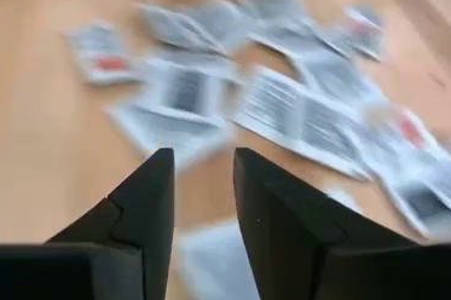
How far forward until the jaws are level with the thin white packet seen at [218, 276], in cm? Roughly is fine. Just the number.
3
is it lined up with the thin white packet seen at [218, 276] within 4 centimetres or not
No
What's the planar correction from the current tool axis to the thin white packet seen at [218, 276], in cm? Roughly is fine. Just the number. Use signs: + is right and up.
(1, -7)
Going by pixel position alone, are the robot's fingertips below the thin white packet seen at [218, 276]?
No
